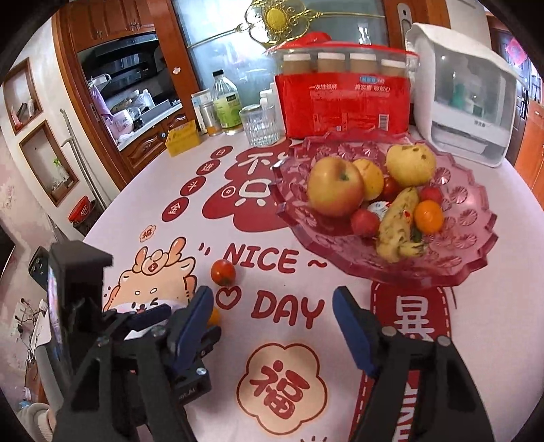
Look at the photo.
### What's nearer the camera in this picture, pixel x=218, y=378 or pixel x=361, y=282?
pixel x=218, y=378

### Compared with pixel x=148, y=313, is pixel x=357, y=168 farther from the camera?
yep

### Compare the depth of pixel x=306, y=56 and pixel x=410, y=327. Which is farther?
pixel x=306, y=56

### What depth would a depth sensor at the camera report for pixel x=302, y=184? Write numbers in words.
twenty-five centimetres

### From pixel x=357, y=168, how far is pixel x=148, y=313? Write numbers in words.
twenty-eight centimetres

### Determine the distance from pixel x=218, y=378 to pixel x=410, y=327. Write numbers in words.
nineteen centimetres

